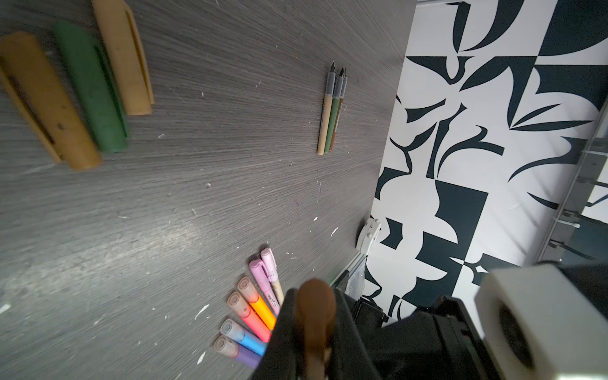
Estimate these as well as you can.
lens-to-surface at (256, 273) distance ... 26.3cm
the surface at (474, 196) vs the surface at (281, 281) nearer ... the surface at (281, 281)
the surface at (157, 189) camera distance ... 15.7cm
the surface at (397, 246) ↔ the surface at (474, 196) distance ... 27.8cm
3D dist the surface at (527, 158) to the surface at (256, 273) ... 70.2cm
the surface at (157, 189) / the surface at (281, 281) distance ... 24.4cm
the surface at (237, 20) depth ... 17.6cm
depth to the surface at (397, 246) ... 75.7cm
